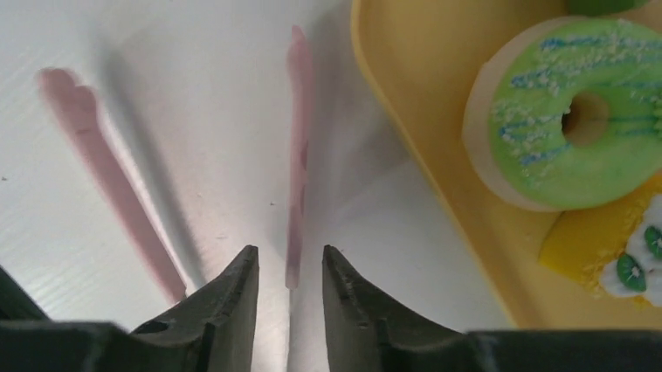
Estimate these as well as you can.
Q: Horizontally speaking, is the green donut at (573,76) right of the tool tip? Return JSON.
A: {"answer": true}
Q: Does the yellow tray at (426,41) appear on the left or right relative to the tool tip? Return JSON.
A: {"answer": "right"}
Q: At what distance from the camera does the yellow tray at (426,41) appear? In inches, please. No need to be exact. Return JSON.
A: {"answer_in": 6}
